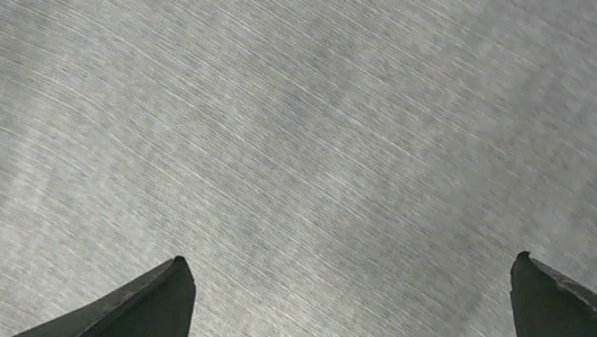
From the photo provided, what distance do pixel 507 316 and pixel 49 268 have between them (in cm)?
17.9

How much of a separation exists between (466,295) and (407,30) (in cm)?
8.5

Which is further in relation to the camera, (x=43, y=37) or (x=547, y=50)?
(x=43, y=37)

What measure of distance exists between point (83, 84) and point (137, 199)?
0.153 feet

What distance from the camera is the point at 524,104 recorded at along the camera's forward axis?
0.534ft

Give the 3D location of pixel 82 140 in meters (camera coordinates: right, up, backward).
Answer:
(-0.080, 0.010, -0.223)

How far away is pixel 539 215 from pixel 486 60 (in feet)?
0.162

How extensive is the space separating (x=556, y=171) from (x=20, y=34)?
0.648 feet

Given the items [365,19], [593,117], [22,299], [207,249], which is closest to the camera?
[593,117]

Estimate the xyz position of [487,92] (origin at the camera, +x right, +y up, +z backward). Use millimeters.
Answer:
(57, 23, -166)

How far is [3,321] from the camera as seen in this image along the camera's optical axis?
0.250 metres

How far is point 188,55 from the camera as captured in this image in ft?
0.661

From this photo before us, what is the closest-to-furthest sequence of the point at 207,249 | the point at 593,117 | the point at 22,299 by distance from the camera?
the point at 593,117, the point at 207,249, the point at 22,299

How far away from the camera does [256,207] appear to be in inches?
7.82

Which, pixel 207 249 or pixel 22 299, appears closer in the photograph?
pixel 207 249

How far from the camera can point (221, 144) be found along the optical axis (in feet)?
0.659

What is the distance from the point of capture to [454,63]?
0.169m

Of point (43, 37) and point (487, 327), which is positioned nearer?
point (487, 327)

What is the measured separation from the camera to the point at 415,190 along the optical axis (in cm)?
17.8

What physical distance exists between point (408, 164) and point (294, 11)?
6.1 centimetres

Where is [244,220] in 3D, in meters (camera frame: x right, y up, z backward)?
(-0.018, -0.019, -0.201)

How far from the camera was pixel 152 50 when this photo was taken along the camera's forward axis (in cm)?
20.6

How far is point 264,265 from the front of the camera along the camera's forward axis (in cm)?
20.0
